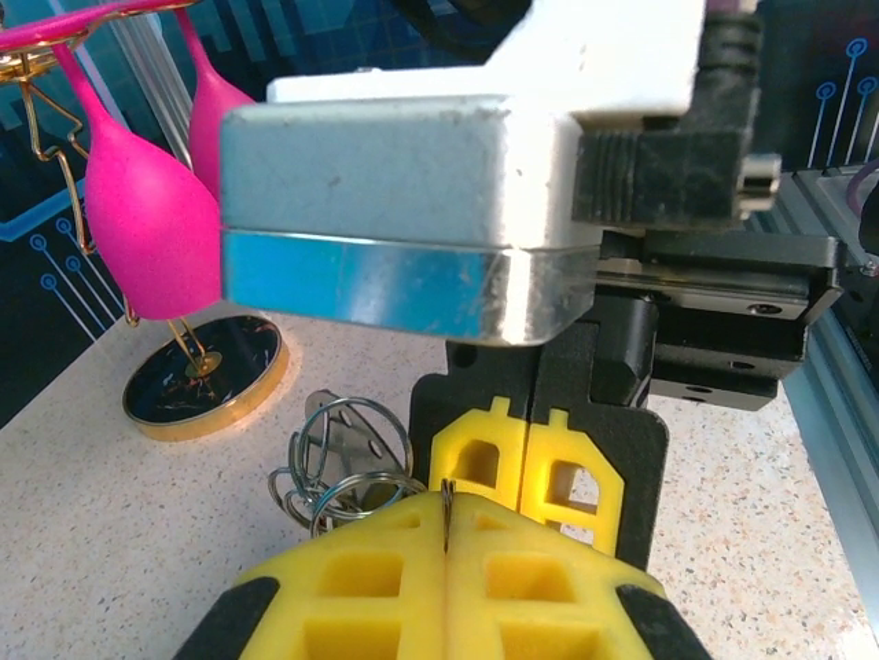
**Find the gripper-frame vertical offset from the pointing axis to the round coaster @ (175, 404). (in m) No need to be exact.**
Down by 0.20 m

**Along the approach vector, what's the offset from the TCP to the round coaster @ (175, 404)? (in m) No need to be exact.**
0.32 m

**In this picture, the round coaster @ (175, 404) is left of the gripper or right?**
Left

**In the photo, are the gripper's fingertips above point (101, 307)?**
No

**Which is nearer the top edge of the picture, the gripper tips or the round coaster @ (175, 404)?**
The round coaster @ (175, 404)

